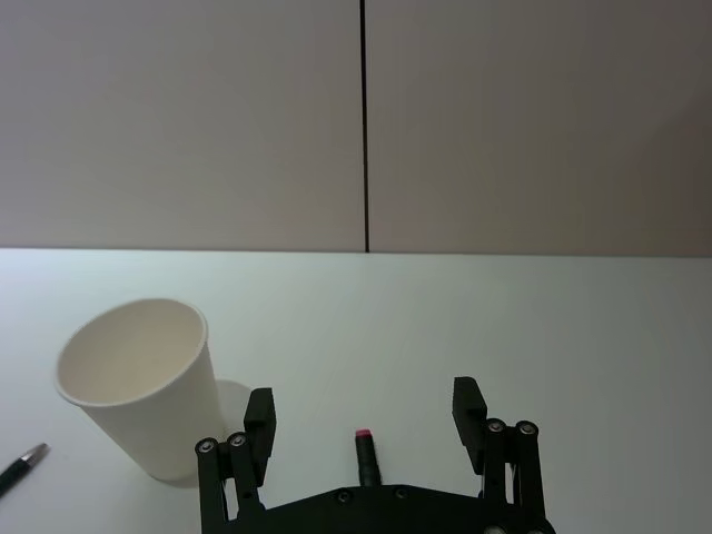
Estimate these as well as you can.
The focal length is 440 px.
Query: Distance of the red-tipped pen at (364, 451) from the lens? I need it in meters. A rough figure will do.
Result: roughly 0.32 m
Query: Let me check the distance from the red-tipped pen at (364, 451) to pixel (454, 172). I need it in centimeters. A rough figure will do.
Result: roughly 27 cm
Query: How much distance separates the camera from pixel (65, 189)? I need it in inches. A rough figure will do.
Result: roughly 19 in
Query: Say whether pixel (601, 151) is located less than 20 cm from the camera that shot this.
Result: no
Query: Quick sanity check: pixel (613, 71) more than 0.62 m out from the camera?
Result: no
